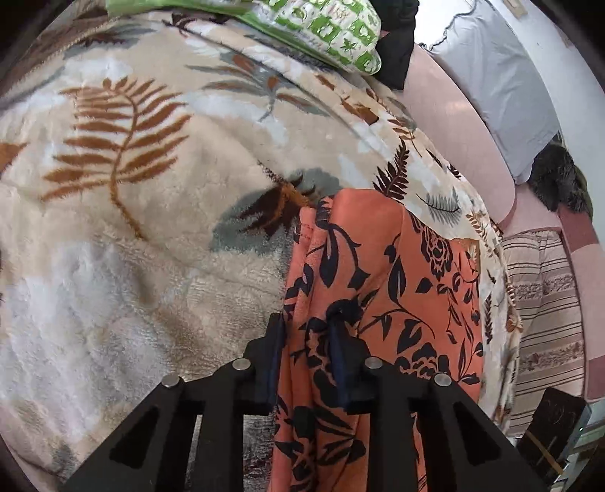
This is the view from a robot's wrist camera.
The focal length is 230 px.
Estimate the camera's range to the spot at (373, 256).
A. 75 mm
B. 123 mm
B.
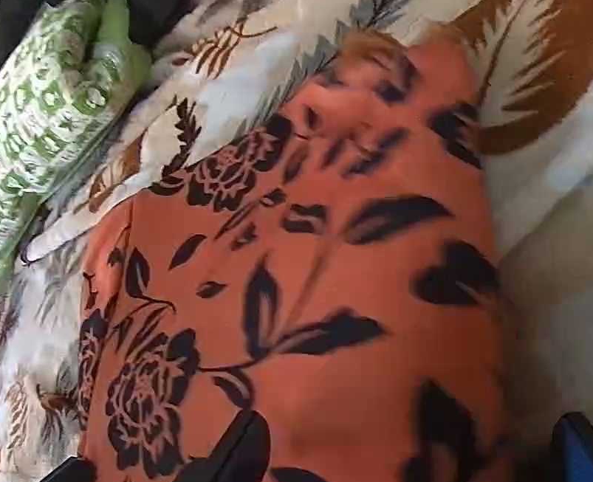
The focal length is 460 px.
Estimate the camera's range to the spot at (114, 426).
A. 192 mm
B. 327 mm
A.
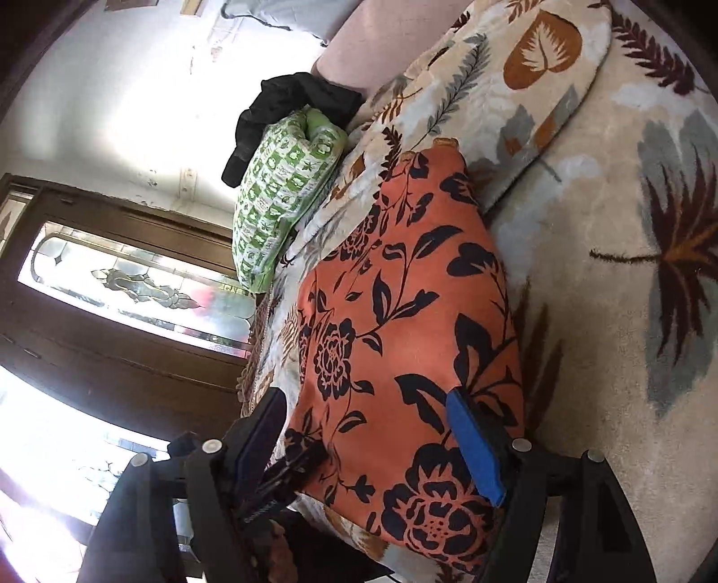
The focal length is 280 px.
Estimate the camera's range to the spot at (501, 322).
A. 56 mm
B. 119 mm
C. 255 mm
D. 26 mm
B.
